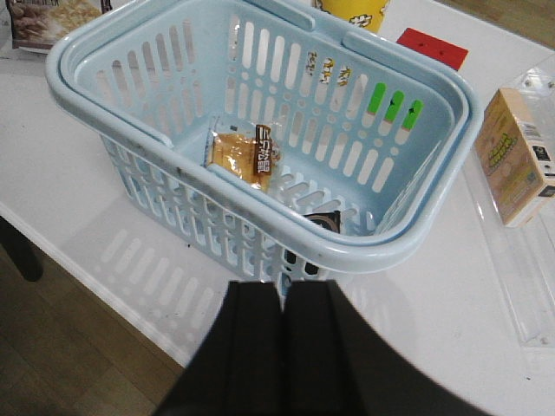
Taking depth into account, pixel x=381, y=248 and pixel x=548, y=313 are 31cm apart.
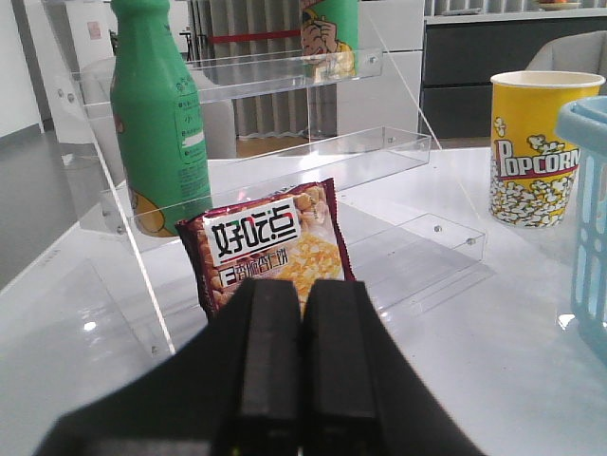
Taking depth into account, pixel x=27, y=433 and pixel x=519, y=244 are 51cm apart.
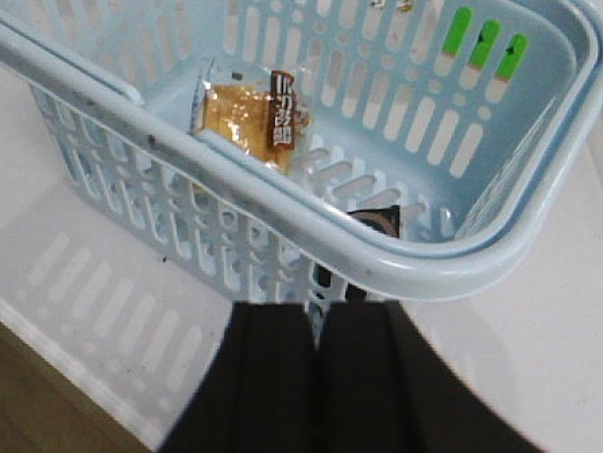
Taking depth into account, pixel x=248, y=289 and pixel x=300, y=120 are 13cm apart.
